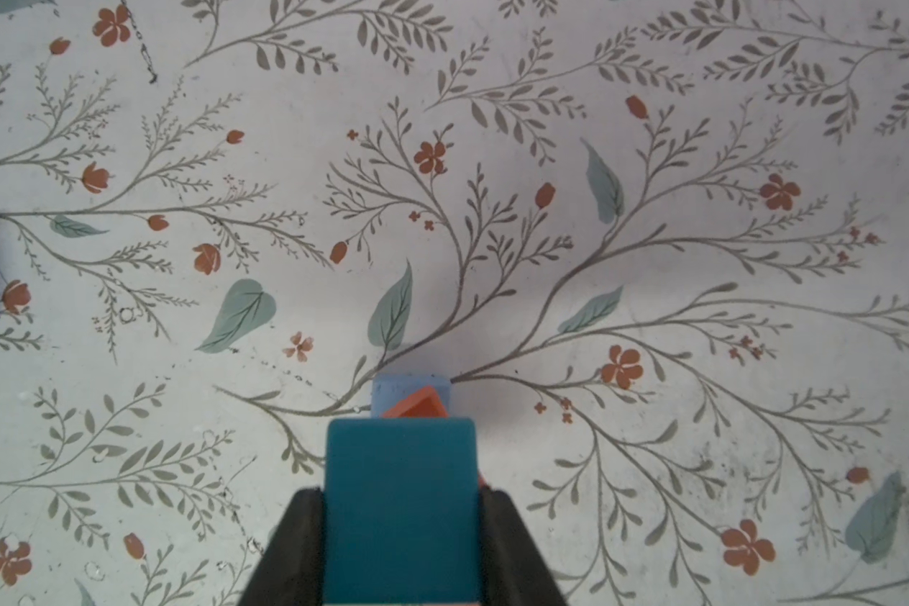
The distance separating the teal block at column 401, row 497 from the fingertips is 1.0 centimetres.
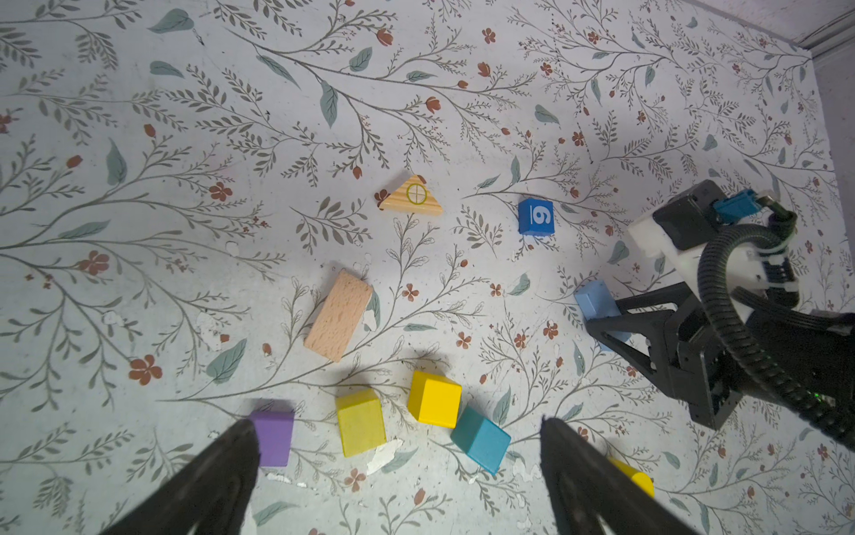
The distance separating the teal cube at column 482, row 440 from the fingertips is 16.7 centimetres.
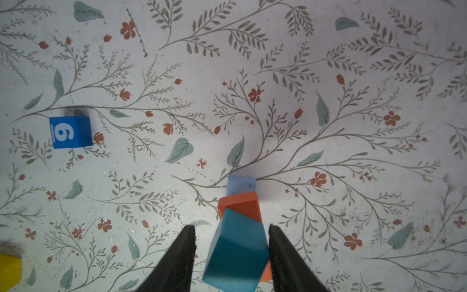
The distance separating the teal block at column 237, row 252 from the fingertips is 1.0 centimetres.
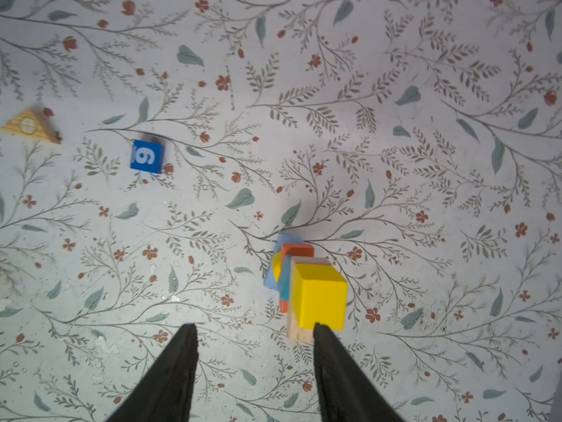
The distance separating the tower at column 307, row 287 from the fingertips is 6.3 centimetres.
